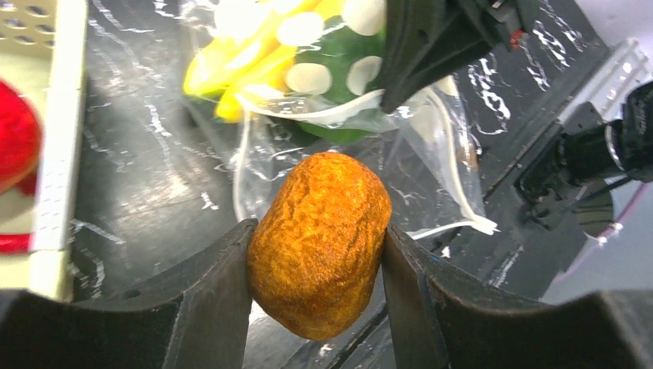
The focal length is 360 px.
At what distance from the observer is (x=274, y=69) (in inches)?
8.71

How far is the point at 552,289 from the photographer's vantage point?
0.385 meters

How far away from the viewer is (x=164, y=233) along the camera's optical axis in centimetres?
25.1

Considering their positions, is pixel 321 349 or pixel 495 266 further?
pixel 495 266

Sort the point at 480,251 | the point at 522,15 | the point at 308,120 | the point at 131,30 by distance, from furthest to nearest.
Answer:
the point at 480,251 → the point at 131,30 → the point at 308,120 → the point at 522,15

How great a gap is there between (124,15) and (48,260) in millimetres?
203

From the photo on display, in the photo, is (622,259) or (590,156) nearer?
(590,156)

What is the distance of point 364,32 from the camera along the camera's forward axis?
21.4 centimetres

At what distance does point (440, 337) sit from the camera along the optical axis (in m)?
0.073

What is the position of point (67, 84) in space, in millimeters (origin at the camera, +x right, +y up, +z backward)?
(-128, 50, -173)

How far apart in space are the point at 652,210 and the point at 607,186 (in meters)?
0.151

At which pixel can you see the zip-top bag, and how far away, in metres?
(311, 77), 0.222 metres

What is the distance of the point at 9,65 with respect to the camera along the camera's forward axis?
0.232 meters

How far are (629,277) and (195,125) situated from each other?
0.535 meters

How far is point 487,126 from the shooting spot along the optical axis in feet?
1.312

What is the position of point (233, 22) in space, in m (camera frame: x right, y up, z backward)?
(-0.063, 0.110, -0.240)

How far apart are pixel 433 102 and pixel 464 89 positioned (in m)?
0.171

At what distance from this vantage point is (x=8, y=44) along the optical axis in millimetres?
224
